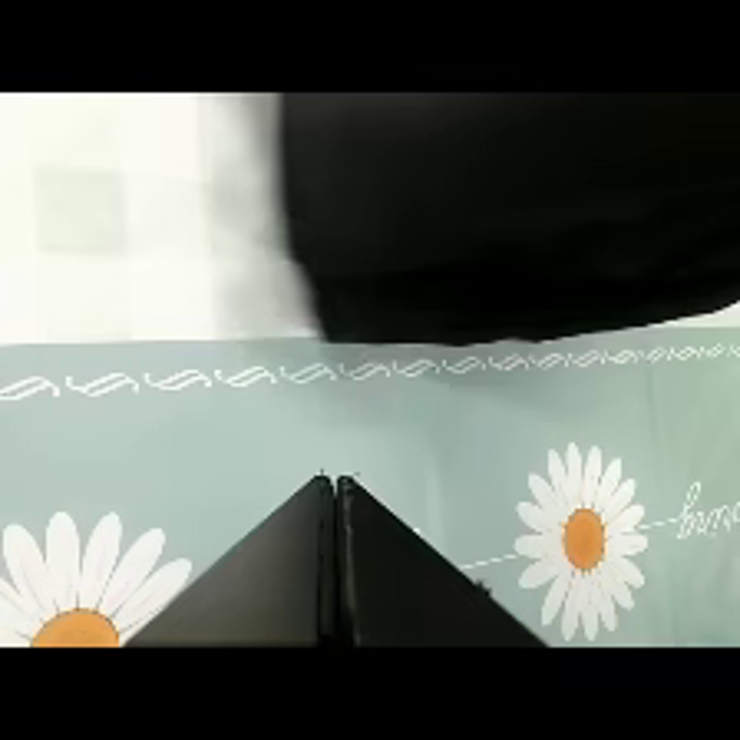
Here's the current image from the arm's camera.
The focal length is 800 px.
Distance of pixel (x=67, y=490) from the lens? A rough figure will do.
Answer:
33 cm
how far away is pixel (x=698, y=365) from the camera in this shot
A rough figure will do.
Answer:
57 cm
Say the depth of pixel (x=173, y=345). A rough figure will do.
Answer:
36 cm
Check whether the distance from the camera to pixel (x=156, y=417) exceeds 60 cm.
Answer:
no
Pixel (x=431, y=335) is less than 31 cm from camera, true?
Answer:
no
